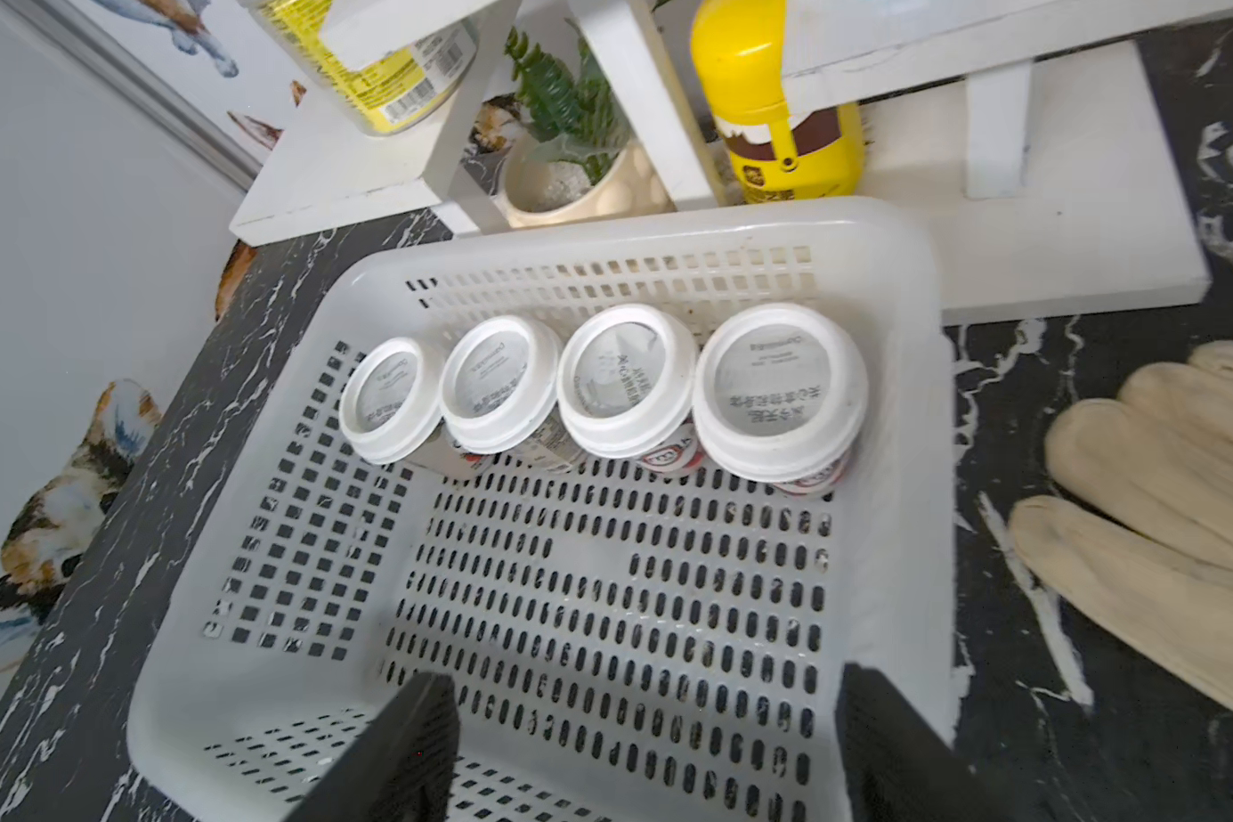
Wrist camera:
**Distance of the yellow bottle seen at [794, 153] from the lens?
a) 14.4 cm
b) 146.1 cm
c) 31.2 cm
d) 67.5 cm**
c)

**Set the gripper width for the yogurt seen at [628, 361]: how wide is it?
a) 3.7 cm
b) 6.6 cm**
b)

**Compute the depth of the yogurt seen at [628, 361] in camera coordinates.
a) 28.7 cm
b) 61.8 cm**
a)

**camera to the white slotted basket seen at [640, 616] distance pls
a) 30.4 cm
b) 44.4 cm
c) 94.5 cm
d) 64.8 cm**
a)

